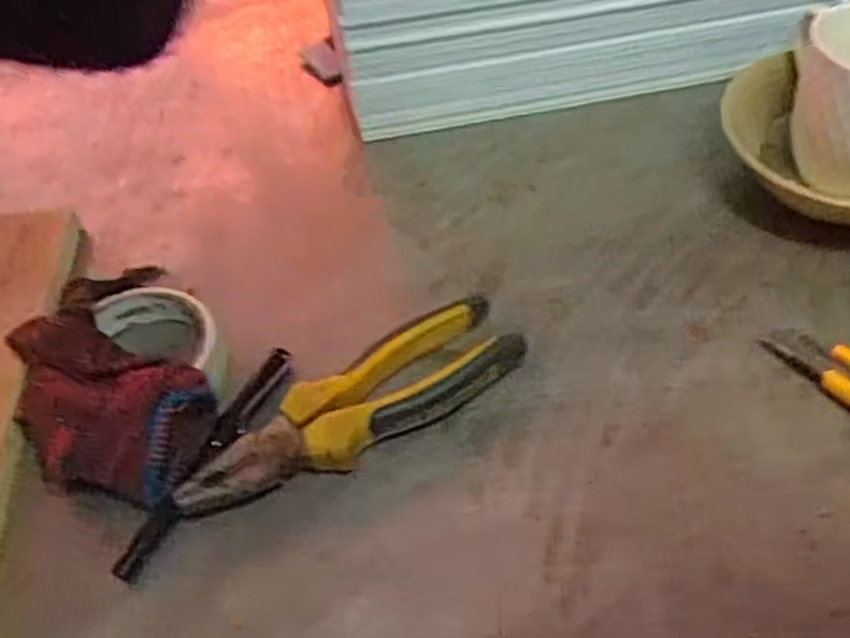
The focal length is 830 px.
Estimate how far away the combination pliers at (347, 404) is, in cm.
43.5
